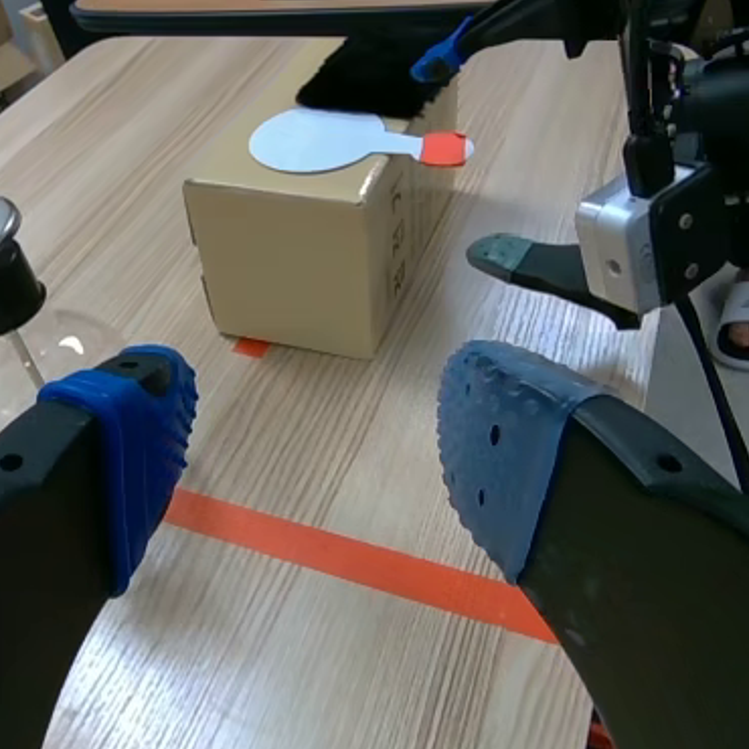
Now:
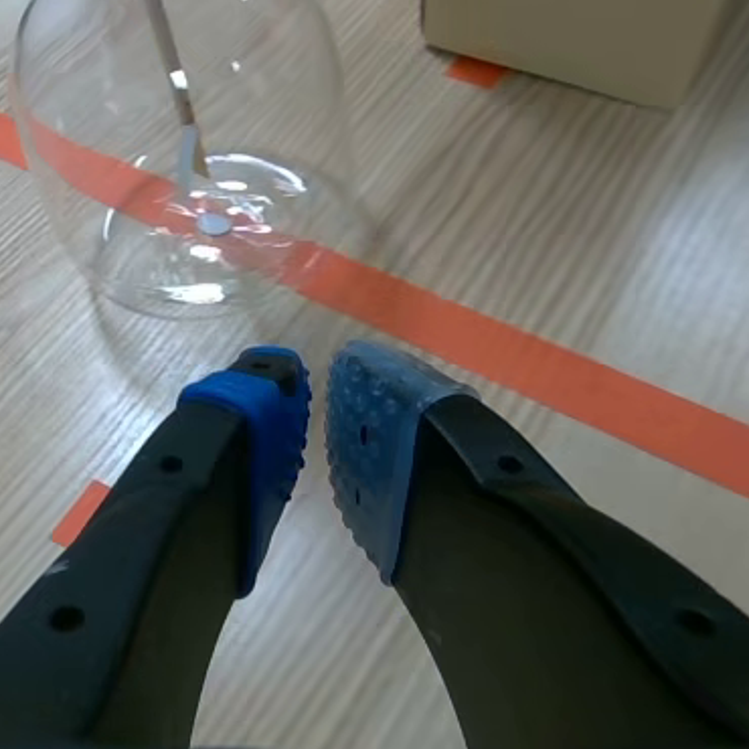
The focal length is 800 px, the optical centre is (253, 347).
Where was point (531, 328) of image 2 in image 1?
[287, 516]
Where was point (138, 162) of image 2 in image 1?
hidden
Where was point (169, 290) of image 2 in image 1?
hidden
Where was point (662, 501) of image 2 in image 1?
[364, 610]
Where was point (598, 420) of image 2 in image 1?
[327, 567]
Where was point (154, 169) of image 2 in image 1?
hidden
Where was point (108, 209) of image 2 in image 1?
hidden
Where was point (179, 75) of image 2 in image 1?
hidden
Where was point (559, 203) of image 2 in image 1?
[304, 431]
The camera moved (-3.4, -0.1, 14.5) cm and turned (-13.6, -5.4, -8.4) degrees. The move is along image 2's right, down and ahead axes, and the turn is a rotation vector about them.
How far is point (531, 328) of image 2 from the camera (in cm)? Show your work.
Match in image 1: (287, 516)
Lens distortion: small
Corrected for the turn = (287, 516) rotated by (13.6, 5.4, 8.4) degrees = (351, 333)
Disparity in x = 351 − 531 = -180 px
Pixels from centre = 351 − 253 = 98 px
Depth = (focal length × move right − pixels from centre × move ahead) ÷ disparity = (800 × (-3.4) − 98 × 14.5) ÷ (-180) = (-2720 − 1421) ÷ (-180) = -4141 ÷ (-180) = 23.0 cm
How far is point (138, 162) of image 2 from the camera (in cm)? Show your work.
Match in image 1: hidden, so can't triangulate
Depth by eye ≈ 20.6 cm
